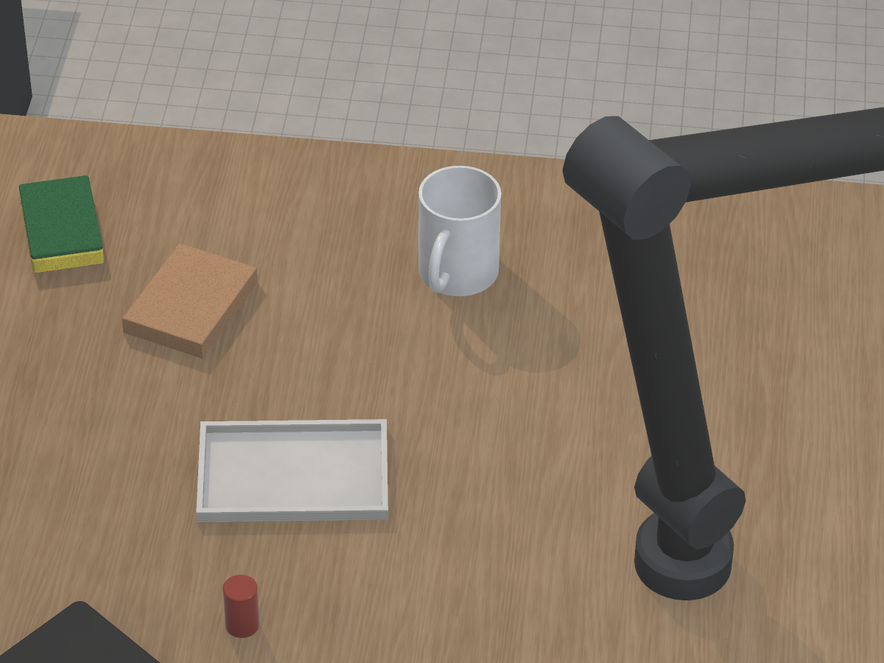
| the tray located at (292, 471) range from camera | 263 cm. |
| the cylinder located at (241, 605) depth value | 246 cm. |
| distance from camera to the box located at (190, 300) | 276 cm. |
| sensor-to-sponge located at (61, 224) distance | 283 cm. |
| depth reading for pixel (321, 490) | 261 cm. |
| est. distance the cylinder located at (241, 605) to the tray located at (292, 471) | 20 cm. |
